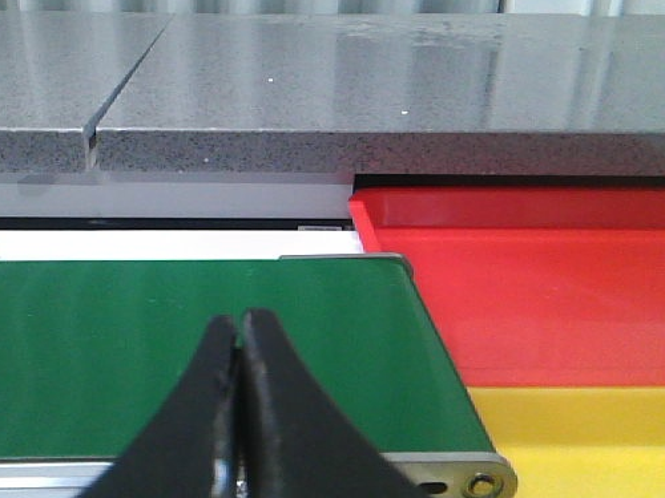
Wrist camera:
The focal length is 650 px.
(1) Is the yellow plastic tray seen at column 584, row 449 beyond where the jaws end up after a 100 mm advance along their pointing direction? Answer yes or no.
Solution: Yes
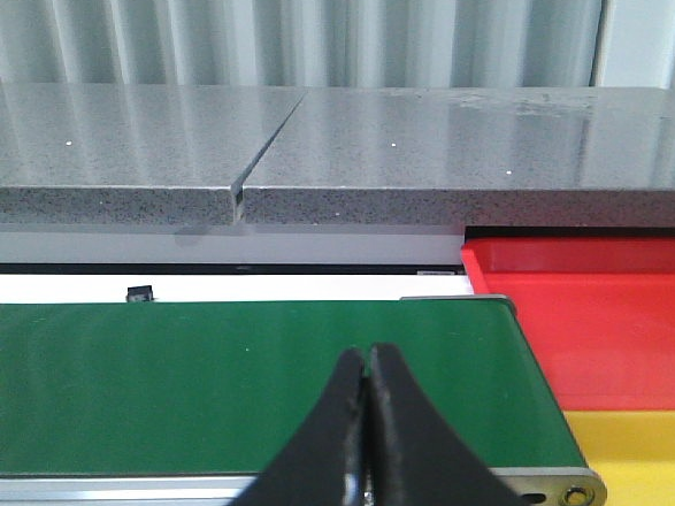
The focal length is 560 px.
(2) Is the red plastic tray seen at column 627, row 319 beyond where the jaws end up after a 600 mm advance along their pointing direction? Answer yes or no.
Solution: No
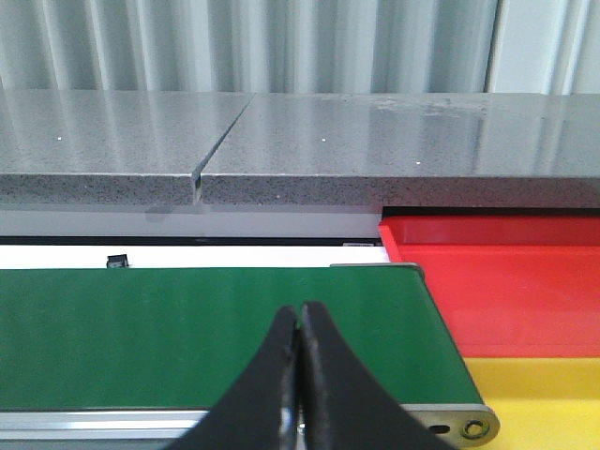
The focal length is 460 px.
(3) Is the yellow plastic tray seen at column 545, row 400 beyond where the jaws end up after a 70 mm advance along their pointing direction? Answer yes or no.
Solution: Yes
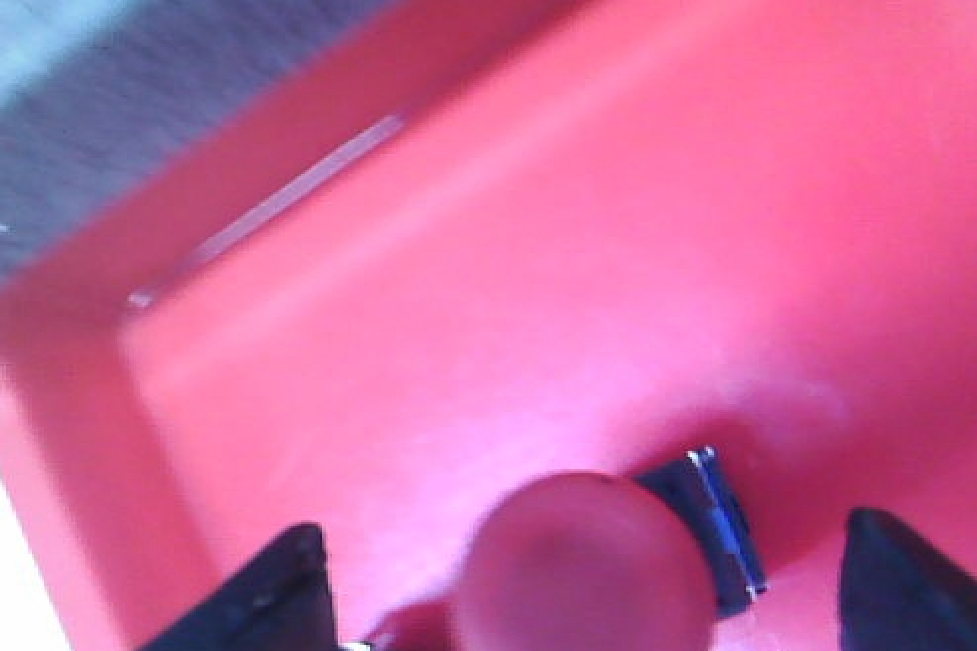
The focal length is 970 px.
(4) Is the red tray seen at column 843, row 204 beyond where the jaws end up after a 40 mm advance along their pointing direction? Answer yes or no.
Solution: Yes
